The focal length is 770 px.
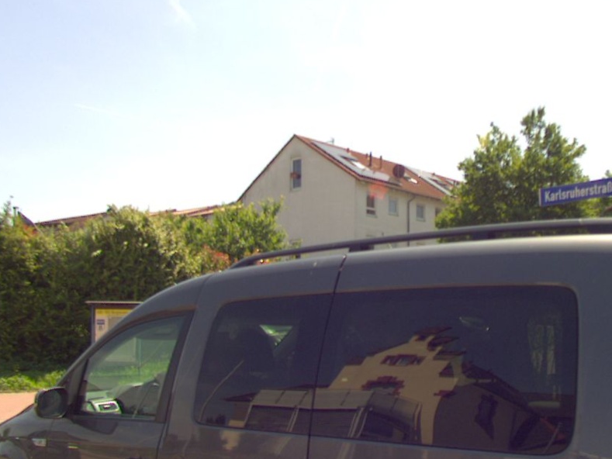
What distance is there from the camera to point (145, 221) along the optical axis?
19.7 metres

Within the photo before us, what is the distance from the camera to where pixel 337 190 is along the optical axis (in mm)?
49980

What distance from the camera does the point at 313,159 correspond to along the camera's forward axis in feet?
170

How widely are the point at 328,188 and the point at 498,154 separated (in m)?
12.0

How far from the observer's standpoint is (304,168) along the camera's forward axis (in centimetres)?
5224

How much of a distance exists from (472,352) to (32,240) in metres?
17.7

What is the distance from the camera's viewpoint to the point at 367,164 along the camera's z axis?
56.2 meters

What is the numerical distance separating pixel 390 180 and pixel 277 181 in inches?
310

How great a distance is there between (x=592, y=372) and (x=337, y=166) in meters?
48.3

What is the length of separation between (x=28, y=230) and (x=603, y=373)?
61.8 ft

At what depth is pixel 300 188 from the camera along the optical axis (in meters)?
52.3

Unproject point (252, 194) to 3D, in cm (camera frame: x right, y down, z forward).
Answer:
(-367, -227, 5555)

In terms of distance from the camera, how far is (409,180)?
5797 cm

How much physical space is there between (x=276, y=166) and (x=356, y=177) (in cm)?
717

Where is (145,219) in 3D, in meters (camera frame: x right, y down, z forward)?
(-3.98, -0.22, 19.69)

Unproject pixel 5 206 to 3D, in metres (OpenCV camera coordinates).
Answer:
(-6.97, -0.48, 18.55)

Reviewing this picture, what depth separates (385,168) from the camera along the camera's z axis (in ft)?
191

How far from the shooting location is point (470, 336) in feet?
7.87
